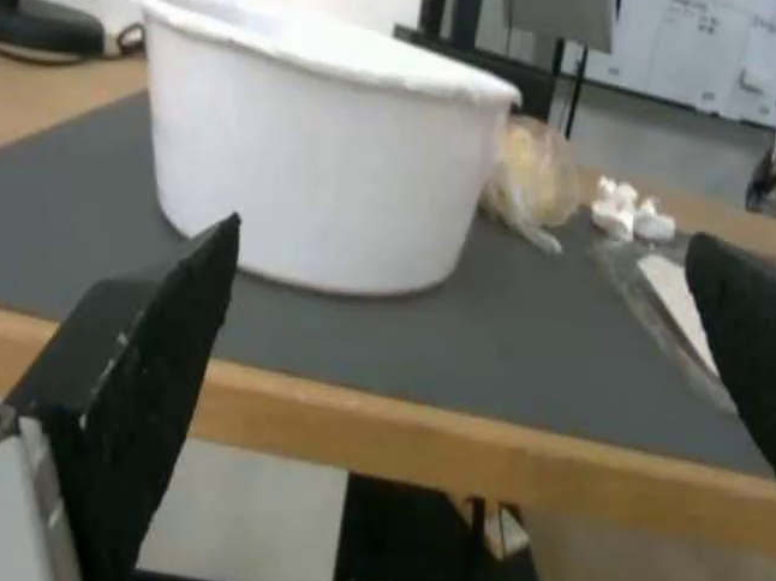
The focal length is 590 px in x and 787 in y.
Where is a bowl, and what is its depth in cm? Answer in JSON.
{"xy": [321, 157], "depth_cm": 26.6}
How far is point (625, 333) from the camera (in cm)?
35.7
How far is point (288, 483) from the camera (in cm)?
104.4
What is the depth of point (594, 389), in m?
0.292
